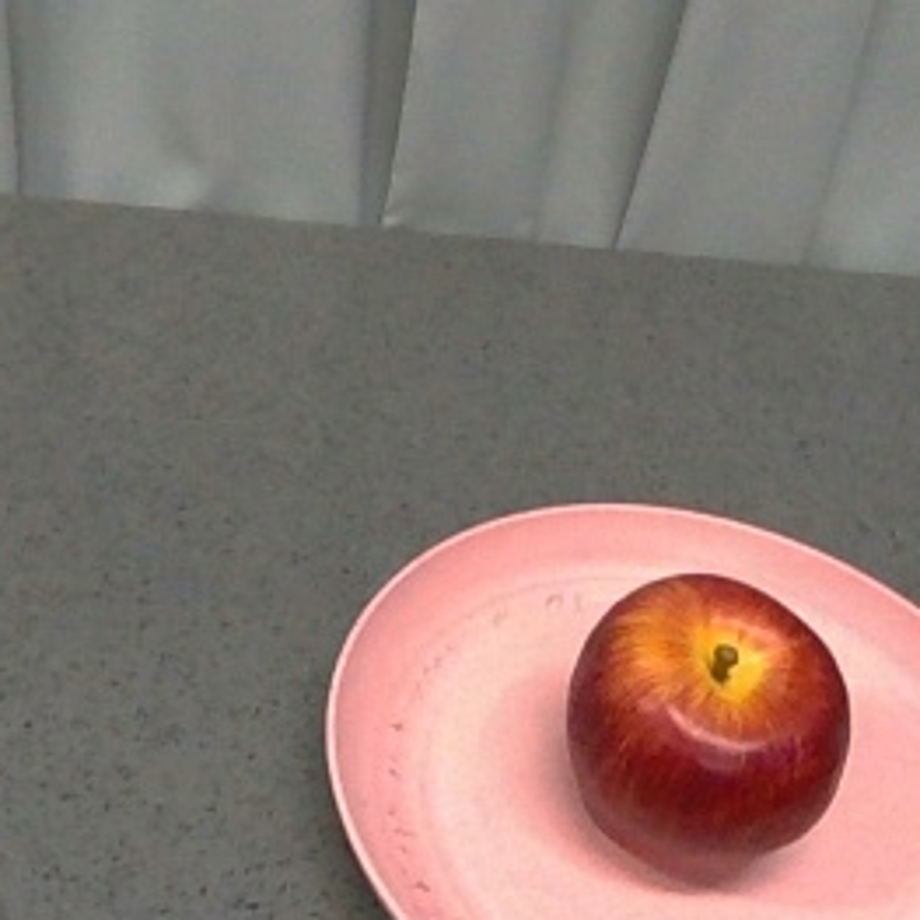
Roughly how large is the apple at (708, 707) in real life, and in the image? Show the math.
Actual span ≈ 8.5 cm
Edge pixels: (708, 575), (708, 876)
Span in pixels = 876 - 575 = 301 px
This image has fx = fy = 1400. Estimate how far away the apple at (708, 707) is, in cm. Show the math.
Distance from the camera = focal length × actual span / span in pixels = 1400 × 8.5 / 301 = 39.5 cm
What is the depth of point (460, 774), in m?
0.441
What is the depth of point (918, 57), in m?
0.698
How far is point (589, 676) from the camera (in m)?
0.406
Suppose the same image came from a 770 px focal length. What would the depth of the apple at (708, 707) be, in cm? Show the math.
Distance from the camera = focal length × actual span / span in pixels = 770 × 8.5 / 301 = 21.7 cm
